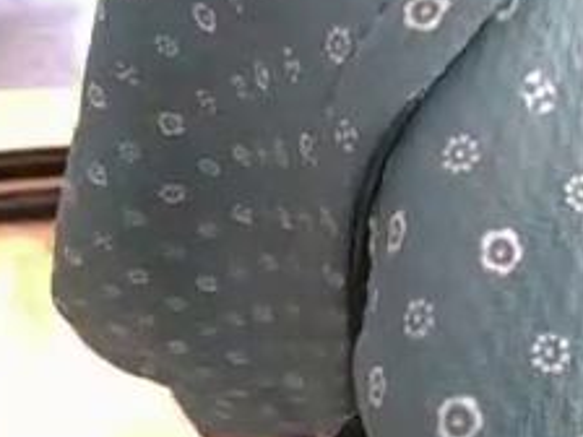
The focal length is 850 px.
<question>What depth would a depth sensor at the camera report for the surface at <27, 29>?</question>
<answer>238.4 cm</answer>
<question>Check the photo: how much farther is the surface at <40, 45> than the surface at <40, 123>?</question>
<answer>147.7 cm</answer>
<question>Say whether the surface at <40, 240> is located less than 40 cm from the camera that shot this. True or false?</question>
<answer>false</answer>
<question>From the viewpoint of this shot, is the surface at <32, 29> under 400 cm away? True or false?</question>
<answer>true</answer>
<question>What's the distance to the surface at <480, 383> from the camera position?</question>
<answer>6.8 cm</answer>
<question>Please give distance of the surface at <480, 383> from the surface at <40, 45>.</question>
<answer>239.6 cm</answer>
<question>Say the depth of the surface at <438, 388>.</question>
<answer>6.9 cm</answer>
